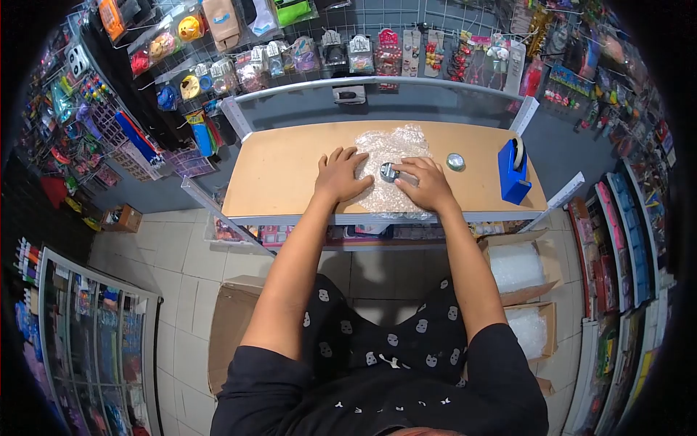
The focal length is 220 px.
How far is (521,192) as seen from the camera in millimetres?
403

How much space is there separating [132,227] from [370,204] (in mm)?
2305

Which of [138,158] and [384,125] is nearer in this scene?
[384,125]

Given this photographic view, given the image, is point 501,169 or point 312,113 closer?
point 501,169

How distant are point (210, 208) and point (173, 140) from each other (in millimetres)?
664

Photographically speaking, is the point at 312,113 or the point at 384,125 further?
the point at 312,113

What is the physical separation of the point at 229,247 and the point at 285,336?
3.861ft

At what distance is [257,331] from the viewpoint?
277mm

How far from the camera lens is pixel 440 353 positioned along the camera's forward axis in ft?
1.552

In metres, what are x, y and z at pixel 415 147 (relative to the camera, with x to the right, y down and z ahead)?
(0.190, -0.192, 0.533)

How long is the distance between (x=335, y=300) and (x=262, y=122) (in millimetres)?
735

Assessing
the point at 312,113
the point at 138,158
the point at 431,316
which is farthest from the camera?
the point at 138,158

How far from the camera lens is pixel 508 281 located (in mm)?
565

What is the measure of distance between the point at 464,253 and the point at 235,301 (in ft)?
2.687

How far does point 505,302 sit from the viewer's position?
0.511m

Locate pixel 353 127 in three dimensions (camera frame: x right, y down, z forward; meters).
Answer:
(0.034, -0.262, 0.582)

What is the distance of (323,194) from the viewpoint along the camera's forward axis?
1.470ft

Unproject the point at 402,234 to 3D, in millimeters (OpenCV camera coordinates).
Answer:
(185, 40, 666)

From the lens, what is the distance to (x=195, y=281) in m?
1.251

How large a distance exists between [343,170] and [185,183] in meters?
0.353

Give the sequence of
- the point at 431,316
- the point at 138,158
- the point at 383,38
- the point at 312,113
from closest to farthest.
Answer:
the point at 383,38
the point at 431,316
the point at 312,113
the point at 138,158

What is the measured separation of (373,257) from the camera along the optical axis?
1.156 metres

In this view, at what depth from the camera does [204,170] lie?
1.033 meters
